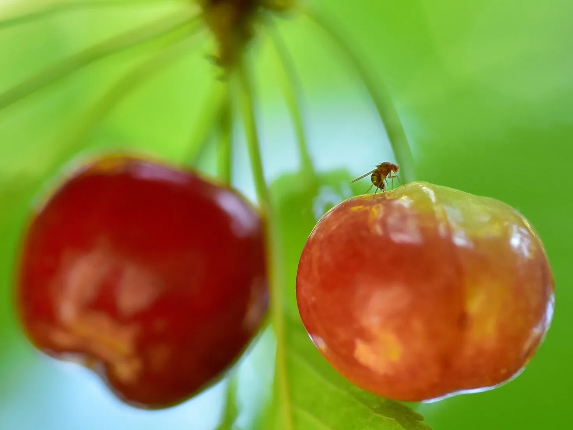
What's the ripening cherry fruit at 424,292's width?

From the image, the width of the ripening cherry fruit at 424,292 is estimated at 15 mm.

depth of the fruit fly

The fruit fly sits 56 mm from the camera.

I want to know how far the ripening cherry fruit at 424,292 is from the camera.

The depth of the ripening cherry fruit at 424,292 is 47 mm.

